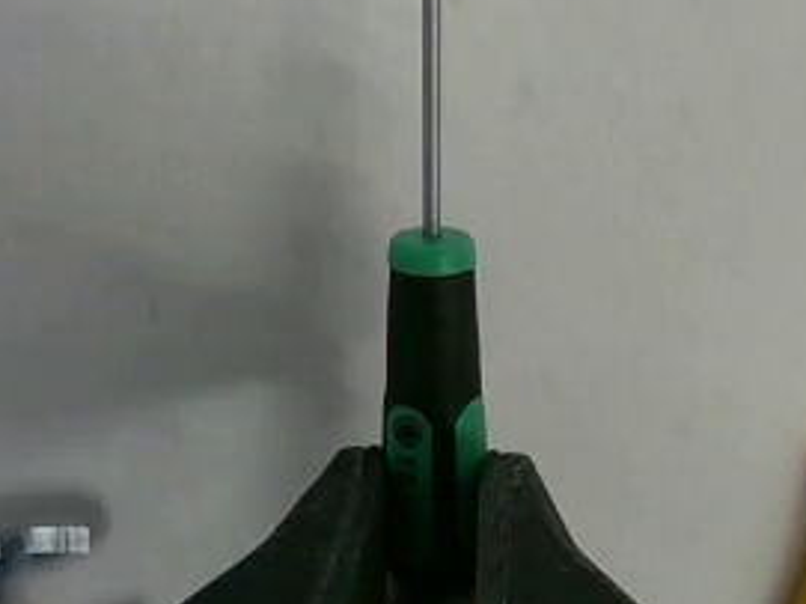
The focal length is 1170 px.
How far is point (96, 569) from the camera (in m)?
0.161
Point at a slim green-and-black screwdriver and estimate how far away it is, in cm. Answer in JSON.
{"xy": [432, 364], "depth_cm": 13.0}
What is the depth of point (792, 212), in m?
0.192
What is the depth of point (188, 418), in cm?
15.8
